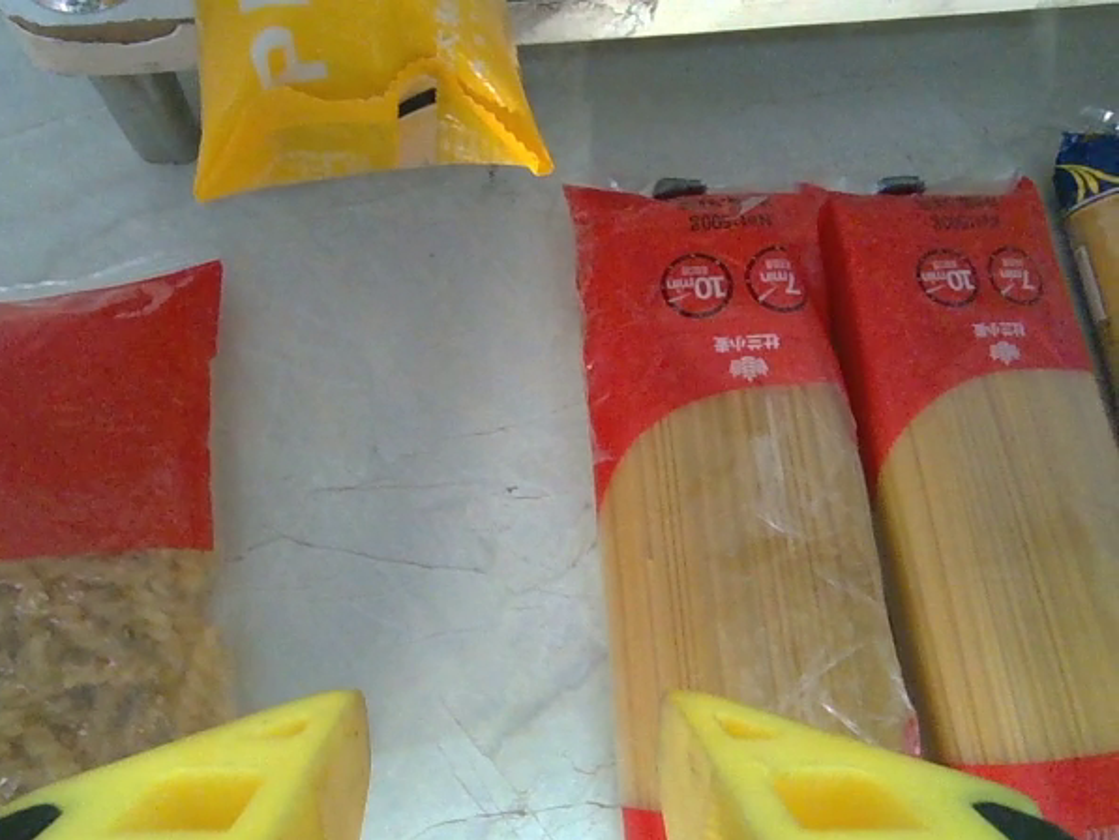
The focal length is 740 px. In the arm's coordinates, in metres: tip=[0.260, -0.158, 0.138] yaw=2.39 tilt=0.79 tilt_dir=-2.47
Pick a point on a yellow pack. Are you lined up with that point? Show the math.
Yellow pack: at (321, 89)
Spot straight below the gripper: (451, 716)
Error right in the picture ≈ -0.035 m
Error up in the picture ≈ 0.125 m
Picture right, in the arm's axes = (cos(yaw), sin(yaw)) = (cos(2.39), sin(2.39)) = (-0.731, 0.683)
Picture up, in the arm's axes = (-sin(yaw), cos(yaw)) = (-0.683, -0.731)
Move = error right * picture right + error up * picture up = -0.035 * (-0.731, 0.683) + 0.125 * (-0.683, -0.731) = (-0.060, -0.115) m
Goal = tip + move = (0.260, -0.158) + (-0.060, -0.115) = (0.200, -0.273) m
Distance to move = sqrt((-0.060)^2 + (-0.115)^2) = 0.130 m
Lined up (within 0.02 m)? 0.130 >= 0.02, so no
